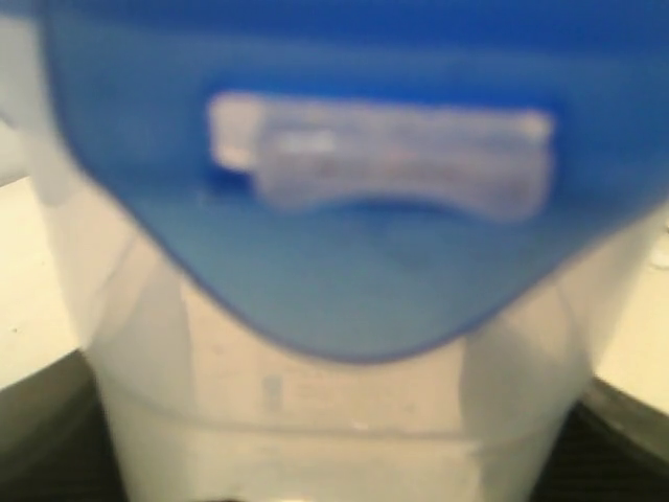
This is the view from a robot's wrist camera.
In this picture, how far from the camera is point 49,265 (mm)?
369 mm

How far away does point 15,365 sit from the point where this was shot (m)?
0.28 m

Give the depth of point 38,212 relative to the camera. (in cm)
44 cm

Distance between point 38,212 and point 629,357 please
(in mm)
456 mm

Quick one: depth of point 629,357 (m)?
0.32 m

